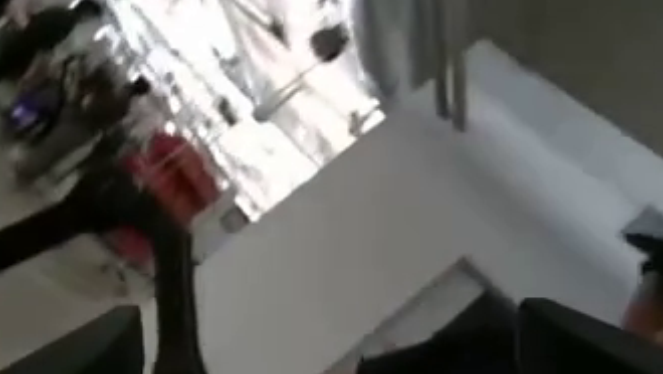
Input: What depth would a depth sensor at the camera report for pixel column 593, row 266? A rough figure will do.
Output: 10 ft
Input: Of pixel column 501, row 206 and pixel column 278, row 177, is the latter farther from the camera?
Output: yes
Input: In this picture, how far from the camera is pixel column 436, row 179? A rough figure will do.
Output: 11 ft
